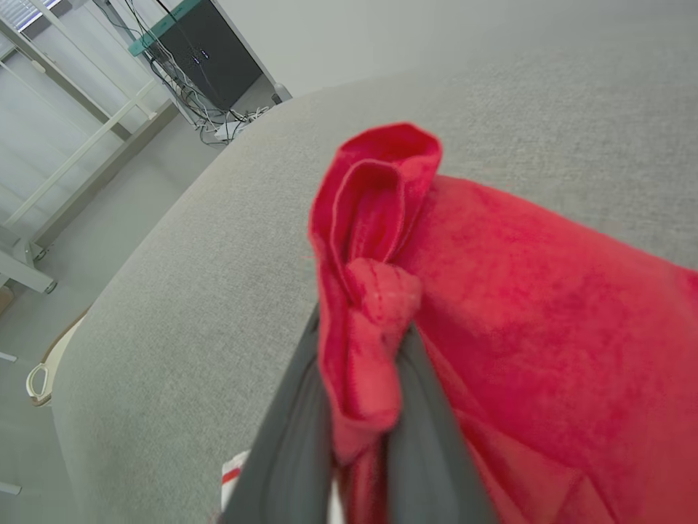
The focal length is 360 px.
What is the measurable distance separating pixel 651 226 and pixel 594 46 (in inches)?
7.33

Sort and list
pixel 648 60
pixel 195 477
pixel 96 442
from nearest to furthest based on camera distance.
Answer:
pixel 195 477 < pixel 648 60 < pixel 96 442

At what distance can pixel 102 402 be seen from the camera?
0.26 m

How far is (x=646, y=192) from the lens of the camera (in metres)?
0.15

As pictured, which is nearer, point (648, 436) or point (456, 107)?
point (648, 436)

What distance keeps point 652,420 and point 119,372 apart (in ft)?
1.01

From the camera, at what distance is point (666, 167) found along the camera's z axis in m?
0.15

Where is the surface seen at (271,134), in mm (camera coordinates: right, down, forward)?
(-88, -147, 413)

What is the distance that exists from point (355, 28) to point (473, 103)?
21.66 inches

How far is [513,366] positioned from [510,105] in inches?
7.70

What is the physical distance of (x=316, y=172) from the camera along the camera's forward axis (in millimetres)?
299

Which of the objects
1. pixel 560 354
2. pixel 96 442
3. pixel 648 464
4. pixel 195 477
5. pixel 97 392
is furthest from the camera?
pixel 97 392

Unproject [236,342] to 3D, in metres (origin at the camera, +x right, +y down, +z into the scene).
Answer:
(-0.068, 0.049, 0.220)

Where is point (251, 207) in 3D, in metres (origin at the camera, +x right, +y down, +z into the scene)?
(-0.084, -0.048, 0.315)

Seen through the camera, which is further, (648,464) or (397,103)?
(397,103)

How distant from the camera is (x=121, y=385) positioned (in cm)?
25.6

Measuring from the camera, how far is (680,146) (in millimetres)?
156

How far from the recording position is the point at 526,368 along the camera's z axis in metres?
0.12

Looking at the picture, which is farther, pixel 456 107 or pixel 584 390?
pixel 456 107

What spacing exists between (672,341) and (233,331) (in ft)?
0.70

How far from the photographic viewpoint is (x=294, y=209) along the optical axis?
27.8cm

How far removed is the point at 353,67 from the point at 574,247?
772mm

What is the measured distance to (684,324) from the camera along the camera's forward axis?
109 millimetres
